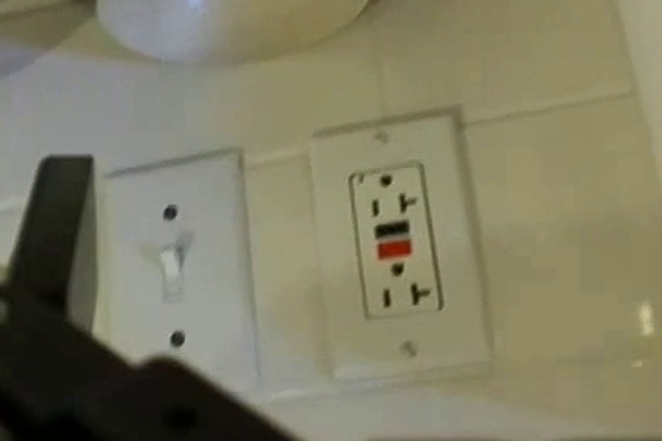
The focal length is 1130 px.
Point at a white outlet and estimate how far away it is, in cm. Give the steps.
Pixel: (388, 167)
Opposite edges: (379, 123), (412, 375)
Size in pixels = sqrt((412 - 379)**2 + (375 - 123)**2) = 254 px
Physical size ~ 11.3 cm
Distance from the camera = focal length * physical size / size in pixels = 1130 * 11.3 / 254 = 50.3 cm
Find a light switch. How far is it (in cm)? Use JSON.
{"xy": [175, 205], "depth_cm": 54.1}
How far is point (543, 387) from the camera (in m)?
0.462
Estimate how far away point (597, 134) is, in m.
0.496
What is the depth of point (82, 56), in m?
0.593
